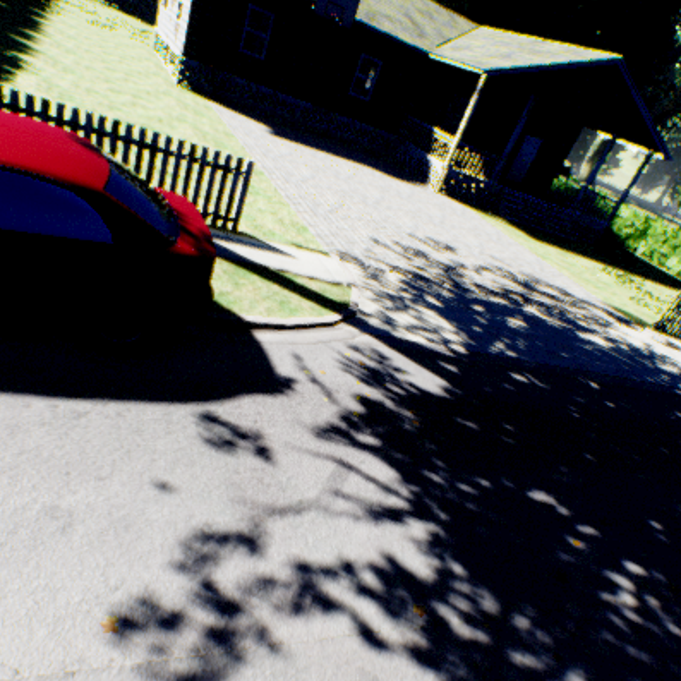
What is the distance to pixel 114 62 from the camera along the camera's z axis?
75.8 ft

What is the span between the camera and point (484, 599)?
14.4ft

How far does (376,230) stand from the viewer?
47.9 feet

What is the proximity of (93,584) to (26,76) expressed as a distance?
53.1 feet

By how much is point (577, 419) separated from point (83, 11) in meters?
40.0

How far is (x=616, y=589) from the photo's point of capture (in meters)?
5.13

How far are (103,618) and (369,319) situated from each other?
6475 mm

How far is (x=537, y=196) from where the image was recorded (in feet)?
93.7

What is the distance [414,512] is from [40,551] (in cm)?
318

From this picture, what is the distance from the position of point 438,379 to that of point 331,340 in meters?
1.63

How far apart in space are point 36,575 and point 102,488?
0.88 m

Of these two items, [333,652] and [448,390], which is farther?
[448,390]

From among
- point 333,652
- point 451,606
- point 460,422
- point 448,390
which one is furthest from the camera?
point 448,390

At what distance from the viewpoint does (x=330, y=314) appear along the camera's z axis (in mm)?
8382

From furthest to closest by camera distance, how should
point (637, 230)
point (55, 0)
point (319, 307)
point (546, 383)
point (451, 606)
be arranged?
point (55, 0)
point (637, 230)
point (546, 383)
point (319, 307)
point (451, 606)

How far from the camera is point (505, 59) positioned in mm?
23558

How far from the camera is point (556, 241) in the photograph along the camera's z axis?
82.1 feet

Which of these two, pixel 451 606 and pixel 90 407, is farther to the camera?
pixel 90 407

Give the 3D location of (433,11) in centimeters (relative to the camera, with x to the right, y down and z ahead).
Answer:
(444, -1568, 2956)

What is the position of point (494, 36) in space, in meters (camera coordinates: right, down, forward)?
(7.31, -14.18, 28.90)

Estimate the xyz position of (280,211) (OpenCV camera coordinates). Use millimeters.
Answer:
(-1367, -2780, 12844)

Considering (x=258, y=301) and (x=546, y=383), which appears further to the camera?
(x=546, y=383)

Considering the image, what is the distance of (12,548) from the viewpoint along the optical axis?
3342 mm
